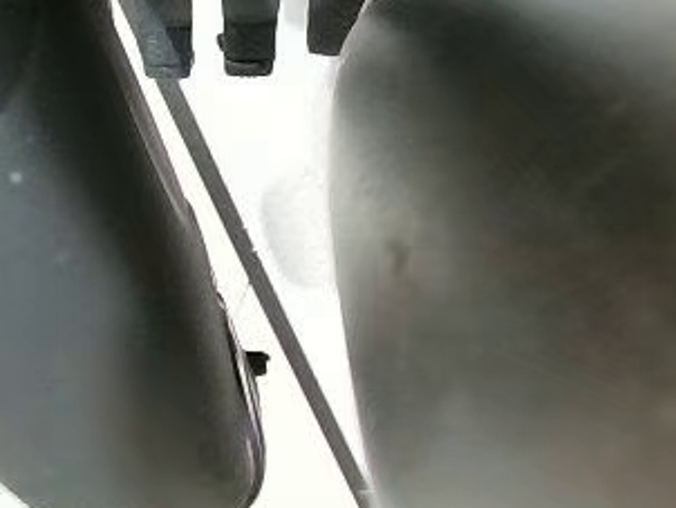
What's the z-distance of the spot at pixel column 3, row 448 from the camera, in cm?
7.4 centimetres

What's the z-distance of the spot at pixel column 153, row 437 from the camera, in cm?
8.2 centimetres

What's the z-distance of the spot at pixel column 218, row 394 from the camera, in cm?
8.9 centimetres

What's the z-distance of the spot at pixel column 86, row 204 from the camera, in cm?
5.9 centimetres

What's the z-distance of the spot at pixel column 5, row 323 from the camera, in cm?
6.2 centimetres

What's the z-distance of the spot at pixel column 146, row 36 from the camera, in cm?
14.9 centimetres

